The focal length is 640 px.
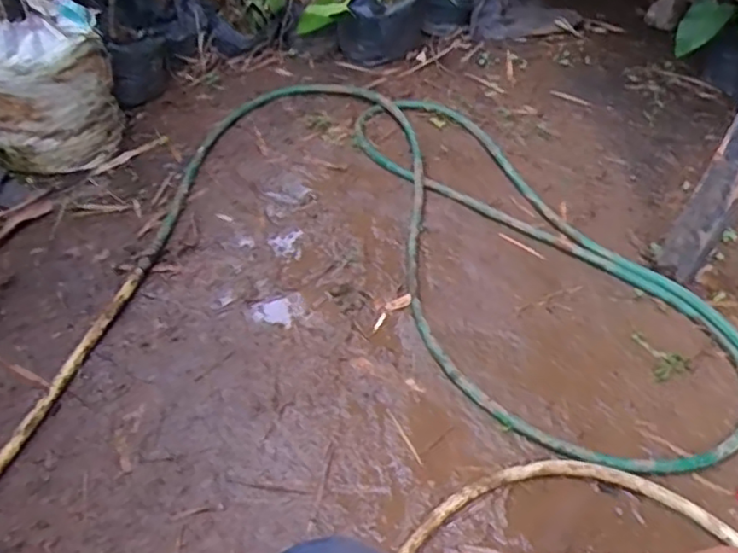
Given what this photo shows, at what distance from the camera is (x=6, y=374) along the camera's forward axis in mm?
1150

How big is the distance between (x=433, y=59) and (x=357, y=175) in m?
0.587

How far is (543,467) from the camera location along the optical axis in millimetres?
1000

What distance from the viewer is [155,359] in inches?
46.18

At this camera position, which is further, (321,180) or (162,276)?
(321,180)

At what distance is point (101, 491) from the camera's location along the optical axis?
3.249 feet

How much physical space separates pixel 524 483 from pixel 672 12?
1837mm

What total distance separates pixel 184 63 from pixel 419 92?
2.242 feet

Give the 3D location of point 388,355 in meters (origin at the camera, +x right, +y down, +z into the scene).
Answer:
(0.037, 0.147, 1.179)

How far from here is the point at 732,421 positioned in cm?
104.8

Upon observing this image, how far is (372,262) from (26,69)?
0.841 m

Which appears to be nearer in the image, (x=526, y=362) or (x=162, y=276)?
(x=526, y=362)

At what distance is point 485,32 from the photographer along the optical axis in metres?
2.026

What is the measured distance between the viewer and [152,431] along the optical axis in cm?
106.9

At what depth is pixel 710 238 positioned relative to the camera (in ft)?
3.804

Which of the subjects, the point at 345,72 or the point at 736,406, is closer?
the point at 736,406

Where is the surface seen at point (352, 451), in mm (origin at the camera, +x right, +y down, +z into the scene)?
(-26, 288, 1033)

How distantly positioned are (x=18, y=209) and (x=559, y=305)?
3.945 feet

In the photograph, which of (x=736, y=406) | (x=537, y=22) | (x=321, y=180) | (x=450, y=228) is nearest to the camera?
(x=736, y=406)

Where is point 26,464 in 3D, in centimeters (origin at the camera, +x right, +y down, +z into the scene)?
(-55.9, 30.7, 102.9)

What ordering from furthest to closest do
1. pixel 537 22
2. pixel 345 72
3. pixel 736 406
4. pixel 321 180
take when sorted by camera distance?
pixel 537 22
pixel 345 72
pixel 321 180
pixel 736 406

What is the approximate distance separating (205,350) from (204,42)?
1048 millimetres

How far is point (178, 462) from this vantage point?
1025 millimetres
